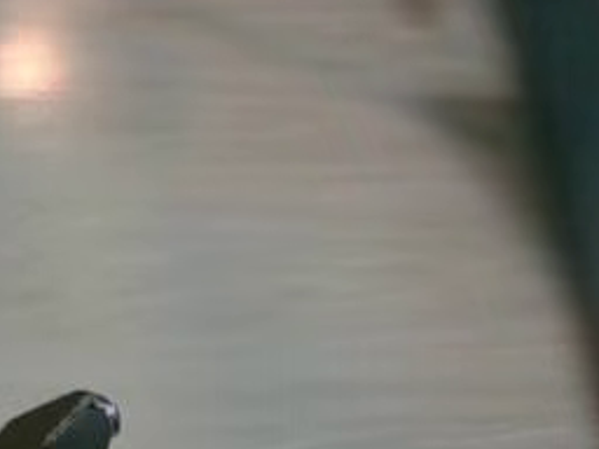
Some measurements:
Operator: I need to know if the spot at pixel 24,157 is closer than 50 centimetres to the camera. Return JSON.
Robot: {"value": false}
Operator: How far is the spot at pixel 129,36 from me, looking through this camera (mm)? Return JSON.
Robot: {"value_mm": 935}
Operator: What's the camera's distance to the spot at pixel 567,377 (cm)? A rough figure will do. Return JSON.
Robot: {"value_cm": 87}
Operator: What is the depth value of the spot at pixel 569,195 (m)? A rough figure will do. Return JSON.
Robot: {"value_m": 0.95}
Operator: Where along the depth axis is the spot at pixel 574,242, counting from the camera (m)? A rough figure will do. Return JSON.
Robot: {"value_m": 0.93}
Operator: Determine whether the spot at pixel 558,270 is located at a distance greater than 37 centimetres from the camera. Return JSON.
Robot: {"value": true}
